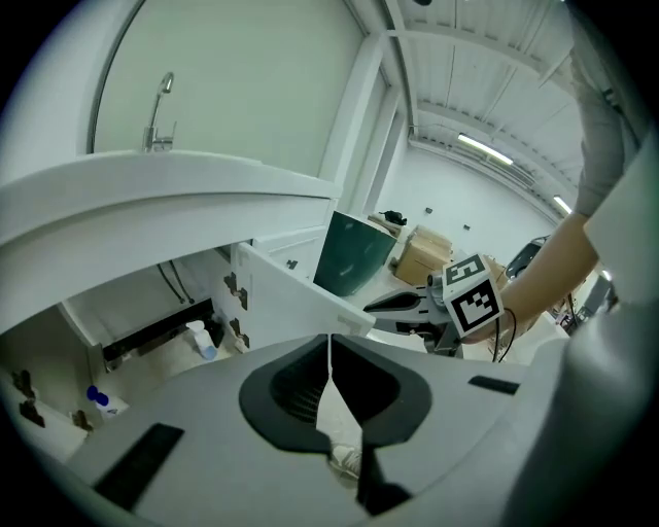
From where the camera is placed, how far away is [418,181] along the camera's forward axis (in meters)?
3.337

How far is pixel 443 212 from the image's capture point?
338.4cm

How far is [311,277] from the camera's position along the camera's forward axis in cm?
64.1

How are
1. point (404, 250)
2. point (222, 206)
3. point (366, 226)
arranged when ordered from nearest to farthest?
point (222, 206), point (366, 226), point (404, 250)

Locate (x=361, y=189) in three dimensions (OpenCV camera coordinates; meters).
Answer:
(0.471, -1.043, 2.095)

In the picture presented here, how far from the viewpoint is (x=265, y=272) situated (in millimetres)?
267

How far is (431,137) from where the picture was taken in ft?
9.035

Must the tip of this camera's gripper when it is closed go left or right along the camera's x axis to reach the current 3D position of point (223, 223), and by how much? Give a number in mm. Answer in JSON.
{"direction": "left", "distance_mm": 181}

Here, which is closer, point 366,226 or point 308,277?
point 308,277

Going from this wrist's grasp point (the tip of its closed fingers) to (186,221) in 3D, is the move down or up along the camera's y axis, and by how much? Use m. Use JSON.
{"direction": "up", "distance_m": 0.110}

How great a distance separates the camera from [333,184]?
0.457 m

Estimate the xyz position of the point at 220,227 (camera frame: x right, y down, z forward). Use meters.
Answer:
(-0.178, -0.056, 0.223)

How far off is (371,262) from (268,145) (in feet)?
3.068

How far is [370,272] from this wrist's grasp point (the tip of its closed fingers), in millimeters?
875

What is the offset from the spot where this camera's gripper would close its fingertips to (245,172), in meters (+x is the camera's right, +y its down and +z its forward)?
(-0.135, -0.190, 0.090)

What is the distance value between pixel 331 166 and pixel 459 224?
3979mm

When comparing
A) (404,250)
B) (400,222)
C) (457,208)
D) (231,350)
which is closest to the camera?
(231,350)

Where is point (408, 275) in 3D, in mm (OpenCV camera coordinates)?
(958, 160, 1762)

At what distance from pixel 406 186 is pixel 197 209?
14.285 ft

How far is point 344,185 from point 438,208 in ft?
10.099

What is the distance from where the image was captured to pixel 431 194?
10.924 ft

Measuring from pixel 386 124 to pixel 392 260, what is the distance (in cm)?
195.3

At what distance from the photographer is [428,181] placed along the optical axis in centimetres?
324.5

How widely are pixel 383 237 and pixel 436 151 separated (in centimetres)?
389.0

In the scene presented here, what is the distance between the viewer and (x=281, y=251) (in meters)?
0.386

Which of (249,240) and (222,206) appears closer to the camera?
(222,206)

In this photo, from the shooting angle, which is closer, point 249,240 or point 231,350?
point 249,240
